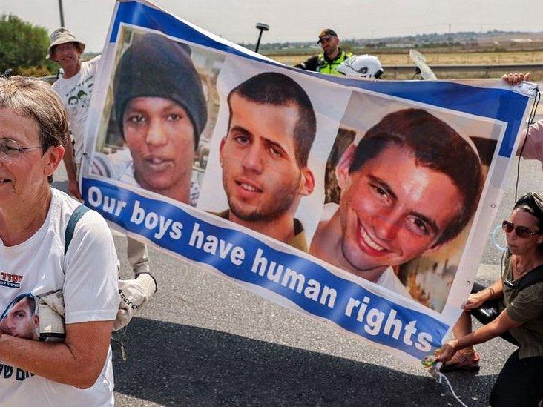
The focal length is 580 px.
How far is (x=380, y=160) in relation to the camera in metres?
3.37

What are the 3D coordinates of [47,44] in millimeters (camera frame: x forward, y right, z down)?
(36197, -14224, -10064)

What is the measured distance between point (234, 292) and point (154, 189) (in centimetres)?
121

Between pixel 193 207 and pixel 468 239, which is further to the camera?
pixel 193 207

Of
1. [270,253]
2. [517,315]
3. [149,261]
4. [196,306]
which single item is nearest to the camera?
[517,315]

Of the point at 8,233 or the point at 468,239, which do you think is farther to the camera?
the point at 468,239

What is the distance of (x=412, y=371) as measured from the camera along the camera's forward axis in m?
3.67

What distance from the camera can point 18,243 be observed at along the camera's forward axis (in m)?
1.70

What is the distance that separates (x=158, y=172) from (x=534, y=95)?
2.43 meters

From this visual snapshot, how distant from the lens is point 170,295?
4694 mm

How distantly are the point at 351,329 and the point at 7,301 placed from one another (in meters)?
2.19

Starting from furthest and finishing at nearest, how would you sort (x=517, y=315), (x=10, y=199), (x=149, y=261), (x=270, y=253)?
1. (x=149, y=261)
2. (x=270, y=253)
3. (x=517, y=315)
4. (x=10, y=199)

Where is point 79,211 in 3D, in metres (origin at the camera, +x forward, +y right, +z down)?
(1.73, -0.58, 0.02)

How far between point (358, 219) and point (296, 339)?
108 centimetres

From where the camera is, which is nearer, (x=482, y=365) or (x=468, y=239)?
(x=468, y=239)

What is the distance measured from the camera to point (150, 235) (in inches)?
157

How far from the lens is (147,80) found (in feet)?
13.6

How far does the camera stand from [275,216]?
3.68 meters

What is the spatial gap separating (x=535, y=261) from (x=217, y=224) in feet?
6.21

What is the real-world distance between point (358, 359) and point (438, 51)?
7899 centimetres

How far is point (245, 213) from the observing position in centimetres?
377

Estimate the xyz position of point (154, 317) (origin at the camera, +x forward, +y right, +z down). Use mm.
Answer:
(4309, -876, 856)

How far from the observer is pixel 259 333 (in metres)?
4.12
